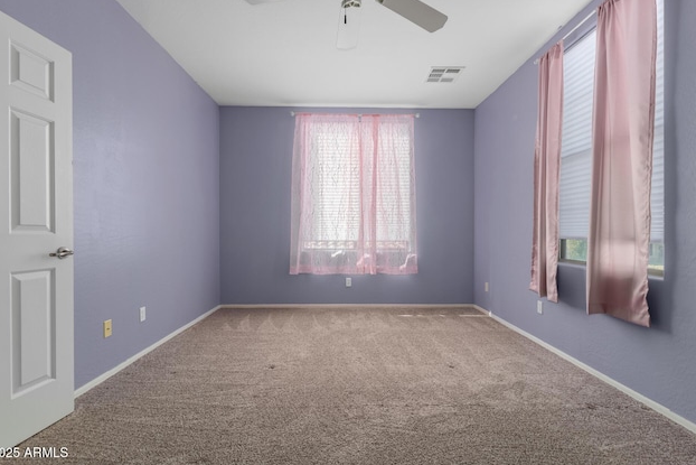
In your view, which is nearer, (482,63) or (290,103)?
(482,63)

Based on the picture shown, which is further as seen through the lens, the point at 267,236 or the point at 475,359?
the point at 267,236

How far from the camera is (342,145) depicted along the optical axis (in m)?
4.60

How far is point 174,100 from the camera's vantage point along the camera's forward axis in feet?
11.3

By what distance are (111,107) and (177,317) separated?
1.97 metres

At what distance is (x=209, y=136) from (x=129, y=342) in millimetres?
2605

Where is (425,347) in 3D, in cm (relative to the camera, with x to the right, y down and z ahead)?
(66, 98, 308)

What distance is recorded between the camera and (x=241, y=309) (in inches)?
179

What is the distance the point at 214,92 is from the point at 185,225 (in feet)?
5.43

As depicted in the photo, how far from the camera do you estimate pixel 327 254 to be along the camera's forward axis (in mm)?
4630

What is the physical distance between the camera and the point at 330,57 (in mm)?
3348

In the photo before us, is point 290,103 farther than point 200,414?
Yes

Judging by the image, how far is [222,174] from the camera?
4.71m

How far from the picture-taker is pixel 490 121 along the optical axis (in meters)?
4.29

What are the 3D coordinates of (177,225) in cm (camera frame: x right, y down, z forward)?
(-166, -6, 352)

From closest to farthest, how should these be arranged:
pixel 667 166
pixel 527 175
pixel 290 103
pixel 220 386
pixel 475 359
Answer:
pixel 667 166 → pixel 220 386 → pixel 475 359 → pixel 527 175 → pixel 290 103

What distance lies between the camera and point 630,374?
2190mm

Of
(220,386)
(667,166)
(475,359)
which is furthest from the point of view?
(475,359)

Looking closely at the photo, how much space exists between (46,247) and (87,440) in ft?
3.10

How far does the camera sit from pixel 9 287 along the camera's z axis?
1603mm

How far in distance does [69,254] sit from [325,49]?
249cm

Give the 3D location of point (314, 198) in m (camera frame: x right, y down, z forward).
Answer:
(-0.42, -0.42, 4.59)

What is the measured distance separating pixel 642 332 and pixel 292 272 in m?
3.48
